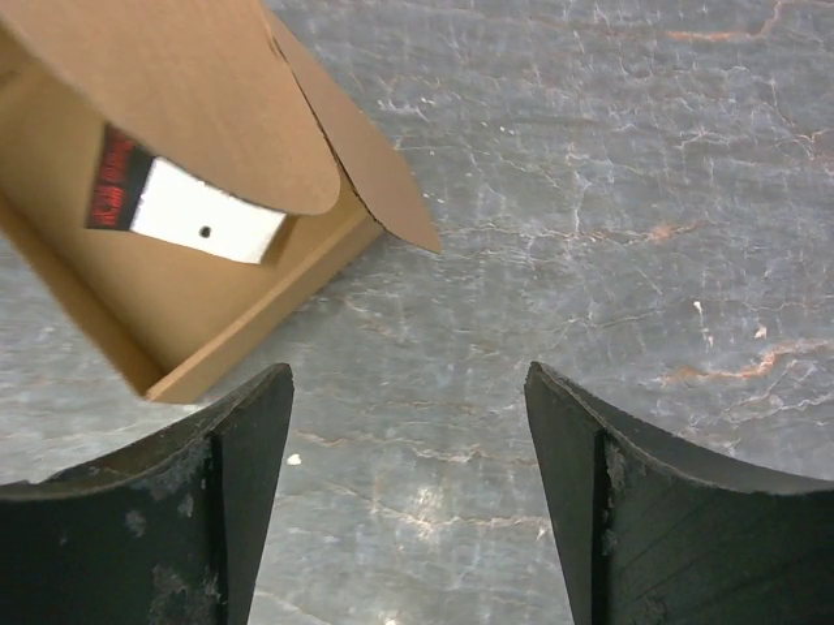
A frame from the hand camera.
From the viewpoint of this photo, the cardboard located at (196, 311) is 32cm away.
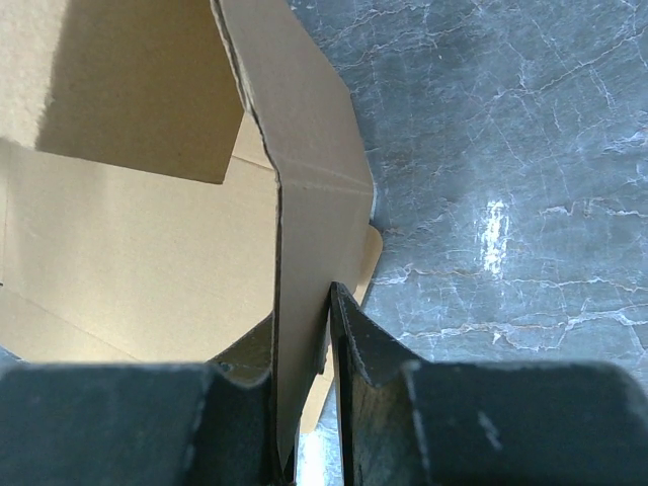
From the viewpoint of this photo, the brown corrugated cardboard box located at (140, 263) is 31cm away.
